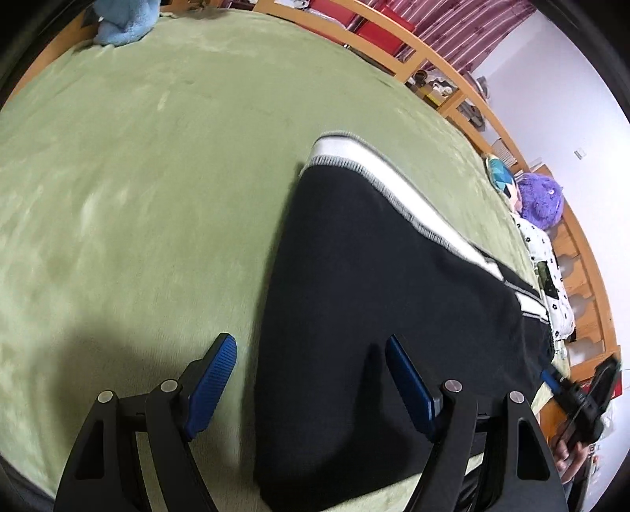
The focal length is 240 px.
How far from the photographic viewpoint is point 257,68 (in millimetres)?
277

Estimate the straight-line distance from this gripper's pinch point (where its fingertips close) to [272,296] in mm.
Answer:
31

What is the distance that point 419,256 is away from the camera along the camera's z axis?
0.183 meters

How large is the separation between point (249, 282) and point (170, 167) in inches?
4.17

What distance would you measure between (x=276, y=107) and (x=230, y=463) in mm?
330

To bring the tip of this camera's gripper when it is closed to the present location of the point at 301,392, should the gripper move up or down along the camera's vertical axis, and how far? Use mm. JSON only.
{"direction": "down", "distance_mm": 20}

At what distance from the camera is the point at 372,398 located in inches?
4.69

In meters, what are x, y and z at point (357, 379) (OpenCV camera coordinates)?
(0.025, 0.056, 0.120)

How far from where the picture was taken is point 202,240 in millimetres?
134

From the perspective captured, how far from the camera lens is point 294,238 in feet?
0.475

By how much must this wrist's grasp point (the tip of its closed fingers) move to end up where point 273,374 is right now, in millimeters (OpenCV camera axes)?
(-18, 14, -20)

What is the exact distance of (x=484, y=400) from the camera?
65 mm

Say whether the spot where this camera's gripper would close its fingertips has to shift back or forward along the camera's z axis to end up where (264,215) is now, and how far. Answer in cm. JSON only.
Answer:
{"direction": "forward", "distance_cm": 3.3}

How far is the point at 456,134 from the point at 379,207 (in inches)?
42.21

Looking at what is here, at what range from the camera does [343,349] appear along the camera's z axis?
0.122 meters

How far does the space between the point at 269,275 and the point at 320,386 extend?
71 mm

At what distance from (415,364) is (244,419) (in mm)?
86

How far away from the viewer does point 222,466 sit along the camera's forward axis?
8.6cm

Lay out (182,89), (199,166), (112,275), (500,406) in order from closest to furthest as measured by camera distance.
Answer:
(500,406) < (112,275) < (199,166) < (182,89)

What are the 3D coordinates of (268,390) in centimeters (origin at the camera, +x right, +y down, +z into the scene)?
(-2.1, 5.7, 10.8)

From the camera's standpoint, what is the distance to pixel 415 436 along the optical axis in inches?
4.59

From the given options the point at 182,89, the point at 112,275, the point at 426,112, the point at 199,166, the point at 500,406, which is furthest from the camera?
the point at 426,112

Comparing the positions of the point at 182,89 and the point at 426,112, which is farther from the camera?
the point at 426,112

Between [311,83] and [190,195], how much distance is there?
0.346m

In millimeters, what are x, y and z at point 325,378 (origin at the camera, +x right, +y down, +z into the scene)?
(7, 50, 111)

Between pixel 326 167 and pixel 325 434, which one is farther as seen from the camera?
pixel 326 167

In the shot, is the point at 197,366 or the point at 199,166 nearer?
the point at 197,366
